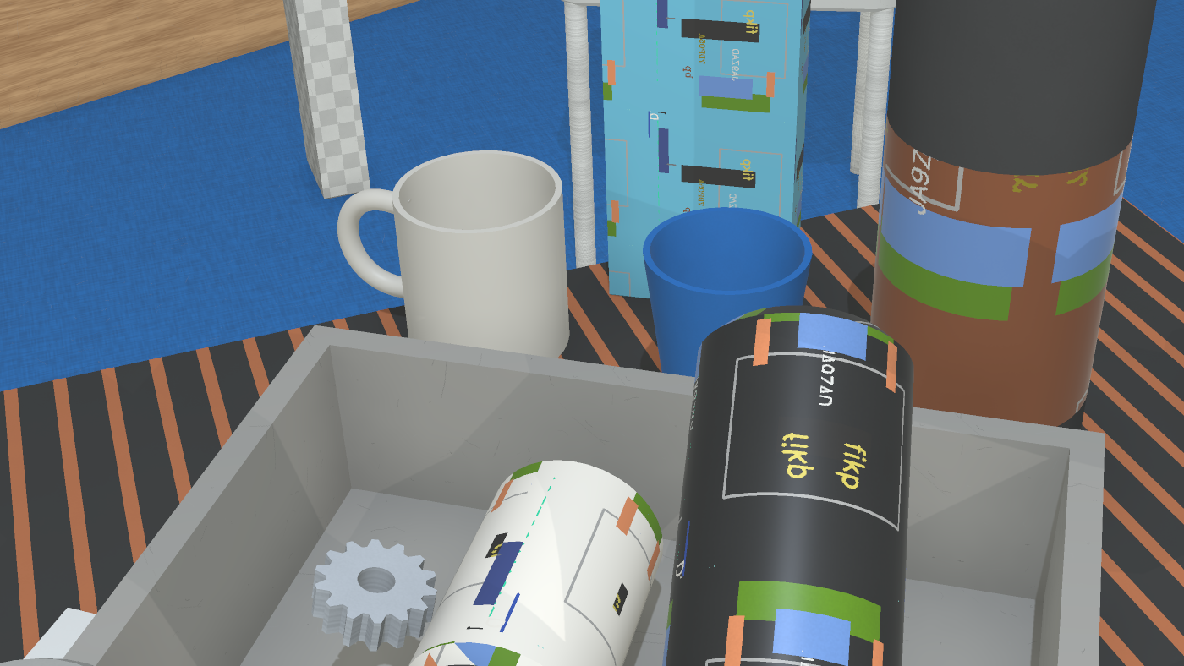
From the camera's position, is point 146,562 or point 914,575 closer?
point 146,562

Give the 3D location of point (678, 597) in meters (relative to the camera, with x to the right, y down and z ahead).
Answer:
(0.025, 0.076, 0.454)

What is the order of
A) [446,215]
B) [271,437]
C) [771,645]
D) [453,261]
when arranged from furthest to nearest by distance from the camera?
[446,215], [453,261], [271,437], [771,645]

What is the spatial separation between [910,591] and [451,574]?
17.4 cm

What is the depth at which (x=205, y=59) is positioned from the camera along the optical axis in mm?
2897

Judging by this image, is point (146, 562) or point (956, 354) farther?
point (956, 354)

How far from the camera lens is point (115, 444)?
0.69m

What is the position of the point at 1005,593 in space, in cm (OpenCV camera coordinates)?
(15.4, 9.7, 59.1)

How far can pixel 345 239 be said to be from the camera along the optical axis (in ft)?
2.44

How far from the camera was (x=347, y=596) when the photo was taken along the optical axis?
1.664ft

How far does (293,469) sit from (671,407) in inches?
5.67

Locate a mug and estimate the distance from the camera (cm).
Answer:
(473,267), 68.6 cm

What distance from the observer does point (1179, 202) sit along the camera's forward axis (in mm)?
2379

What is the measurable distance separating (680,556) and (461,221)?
0.33 meters

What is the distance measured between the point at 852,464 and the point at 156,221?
212.4cm

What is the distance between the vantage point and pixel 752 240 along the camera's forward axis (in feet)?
2.21

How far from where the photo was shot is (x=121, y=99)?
2.80m

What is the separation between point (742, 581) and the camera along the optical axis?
43.7cm
